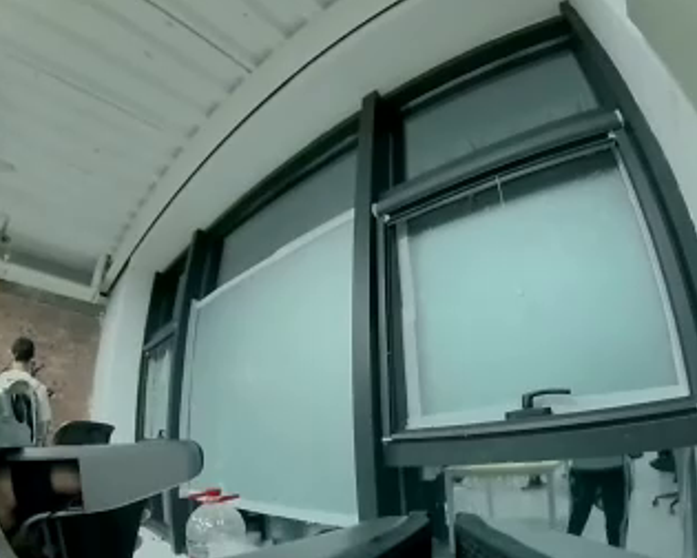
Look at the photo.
Query: Find the real distance, not the image one, between the spot at [658, 282] and the spot at [302, 213]. Use m. Round it.
Result: 1.63
Query: I want to know how far the spot at [162, 421] is from the camera. Use m. Round it.
Result: 2.26
Query: Estimate depth: the spot at [532, 461]. Use m. Round it.
Result: 0.60
Query: Given 4 m, is the spot at [302, 213] nearer the camera than that?
Result: Yes
Query: Which is farther from the spot the photo was taken from, the spot at [658, 282] or the spot at [253, 240]?
Result: spot at [253, 240]
Query: Find the real distance, not the image one, between the spot at [162, 421] and the spot at [653, 111]. Use m. Round it.
Result: 3.01
